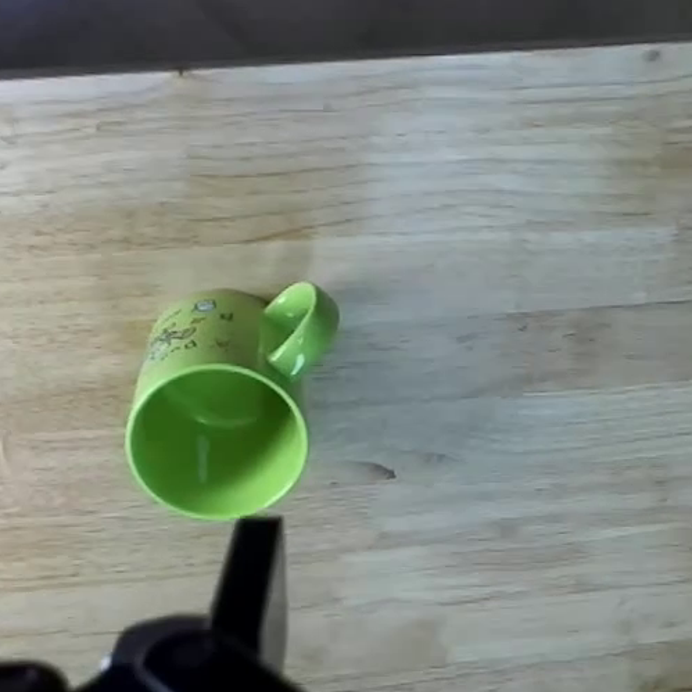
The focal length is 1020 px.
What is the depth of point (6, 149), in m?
0.496
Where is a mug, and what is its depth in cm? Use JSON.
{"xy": [217, 418], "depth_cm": 56.7}
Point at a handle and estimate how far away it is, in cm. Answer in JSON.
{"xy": [303, 314], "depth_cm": 51.4}
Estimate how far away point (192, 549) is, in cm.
62.4
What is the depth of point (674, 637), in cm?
70.0
